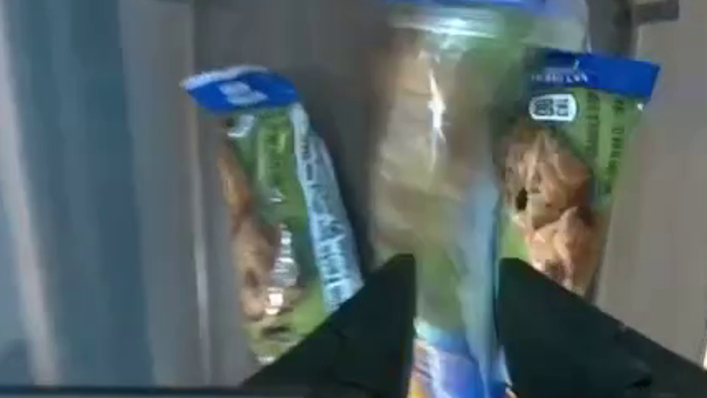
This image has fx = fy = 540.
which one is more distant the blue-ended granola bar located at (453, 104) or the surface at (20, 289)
The surface at (20, 289)
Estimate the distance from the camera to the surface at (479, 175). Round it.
About 12 centimeters
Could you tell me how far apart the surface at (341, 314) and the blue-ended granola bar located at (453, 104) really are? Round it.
About 6 centimeters
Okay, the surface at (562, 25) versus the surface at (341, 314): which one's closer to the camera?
The surface at (341, 314)
